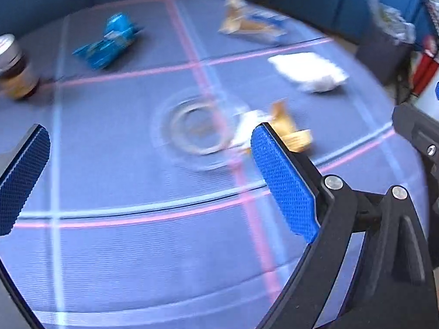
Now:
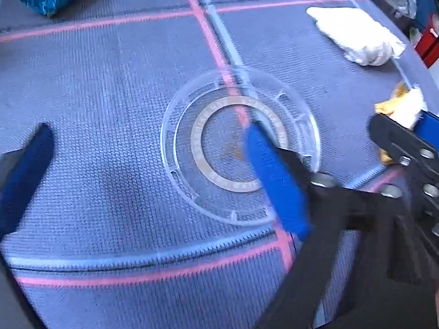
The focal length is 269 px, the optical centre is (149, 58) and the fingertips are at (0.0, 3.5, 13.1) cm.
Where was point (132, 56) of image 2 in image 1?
[155, 94]
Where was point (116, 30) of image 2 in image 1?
[144, 78]
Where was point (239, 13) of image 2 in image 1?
[224, 64]
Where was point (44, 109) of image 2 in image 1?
[100, 126]
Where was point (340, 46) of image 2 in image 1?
[293, 81]
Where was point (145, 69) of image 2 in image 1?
[162, 101]
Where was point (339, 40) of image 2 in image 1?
[291, 77]
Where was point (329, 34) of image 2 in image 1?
[284, 74]
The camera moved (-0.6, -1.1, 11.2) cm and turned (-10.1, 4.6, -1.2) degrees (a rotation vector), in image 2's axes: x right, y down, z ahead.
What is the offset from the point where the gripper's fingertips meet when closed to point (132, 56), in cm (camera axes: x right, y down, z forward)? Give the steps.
Same point in image 1: (155, 94)
Lens distortion: small
With the camera's turn undone = (155, 94) rotated by (10.1, -4.6, 1.2) degrees = (133, 46)
Parallax in y = 46 - 56 = -10 px
Pixels from centre = 46 - 58 = -12 px
Depth = (focal length * move down - pixels from centre * move ahead) / parallax = (269 * (-1.1) - (-12) * 11.2) / (-10) = (-295.9 - (-134.4)) / (-10) = -161.5 / (-10) = 16.1 cm
Right of the camera = (x - centre x) * depth / focal length = (132 - 149) * 16.1 / 269 = -1.0 cm
Down from the camera = (y - centre y) * depth / focal length = (56 - 58) * 16.1 / 269 = -0.1 cm
Offset = (right, down, depth) - fingertips = (-1.0, -0.1, 16.1) - (0.0, 3.5, 13.1) = (-1.0, -3.6, 3.0) cm
Between the fingers? no
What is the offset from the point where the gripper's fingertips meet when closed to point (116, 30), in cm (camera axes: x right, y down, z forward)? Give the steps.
Same point in image 1: (144, 78)
Lens distortion: small
With the camera's turn undone = (144, 78) rotated by (10.1, -4.6, 1.2) degrees = (122, 30)
Parallax in x = 122 - 116 = 6 px, too small to triangulate
Depth ≈ 18.4 cm
Right of the camera = (x - centre x) * depth / focal length = (116 - 149) * 18.4 / 269 = -2.3 cm
Down from the camera = (y - centre y) * depth / focal length = (30 - 58) * 18.4 / 269 = -1.9 cm
Offset = (right, down, depth) - fingertips = (-2.3, -1.9, 18.4) - (0.0, 3.5, 13.1) = (-2.3, -5.4, 5.3) cm
Between the fingers? no
